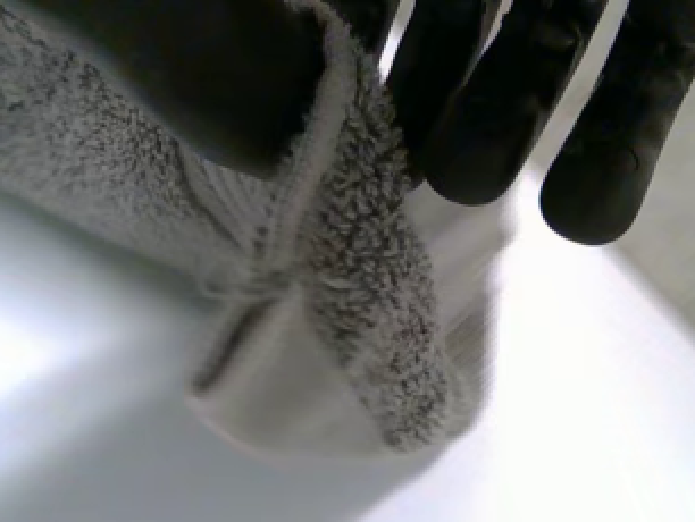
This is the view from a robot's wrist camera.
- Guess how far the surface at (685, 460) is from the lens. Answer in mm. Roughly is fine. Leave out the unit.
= 388
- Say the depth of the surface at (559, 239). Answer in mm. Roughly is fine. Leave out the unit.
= 493
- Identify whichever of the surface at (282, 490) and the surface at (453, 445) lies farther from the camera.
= surface at (453, 445)
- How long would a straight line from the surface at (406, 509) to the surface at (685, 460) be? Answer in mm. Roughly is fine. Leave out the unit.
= 244
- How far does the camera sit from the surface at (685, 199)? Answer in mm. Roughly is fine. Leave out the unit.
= 506
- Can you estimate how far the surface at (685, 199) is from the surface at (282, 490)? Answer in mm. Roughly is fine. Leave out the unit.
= 432
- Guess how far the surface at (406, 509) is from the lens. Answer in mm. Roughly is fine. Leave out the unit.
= 237
